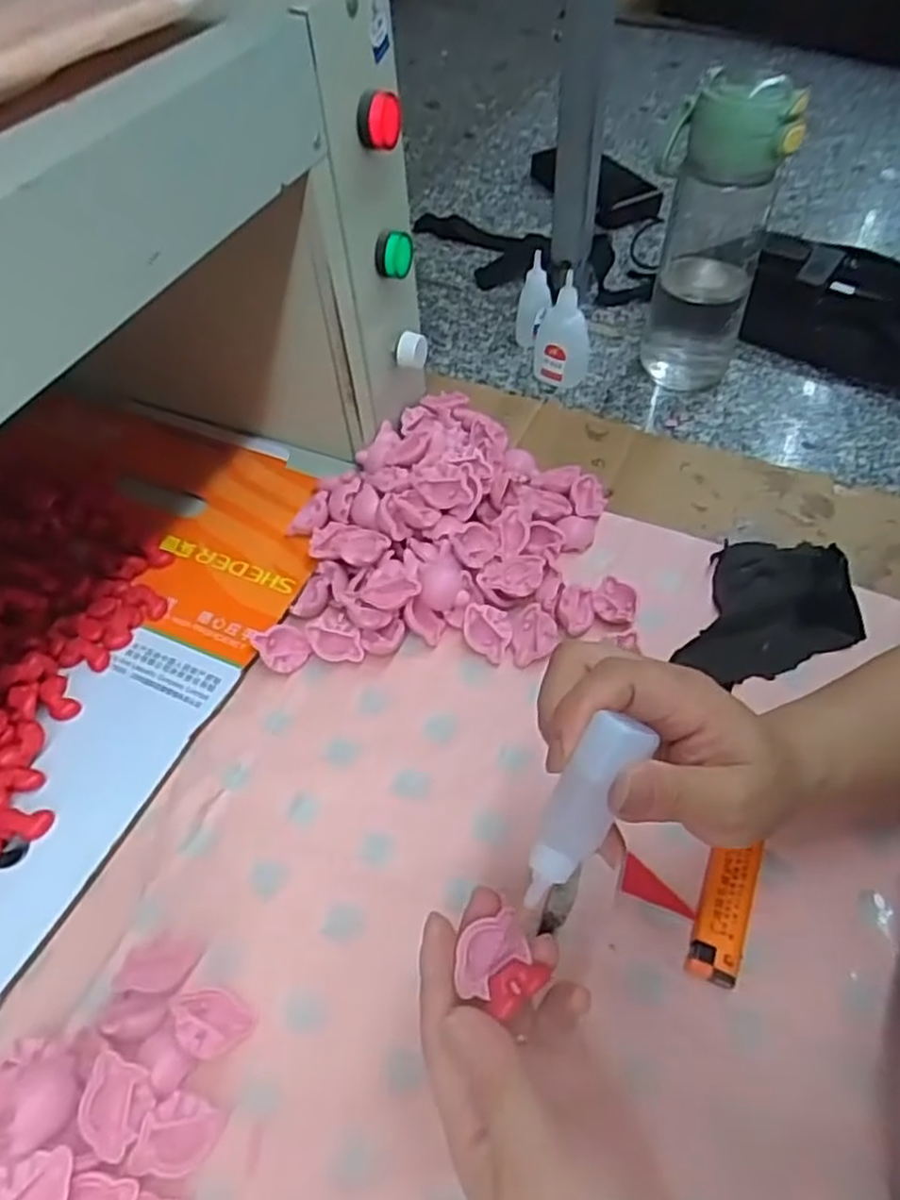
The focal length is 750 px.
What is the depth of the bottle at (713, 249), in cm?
55.6
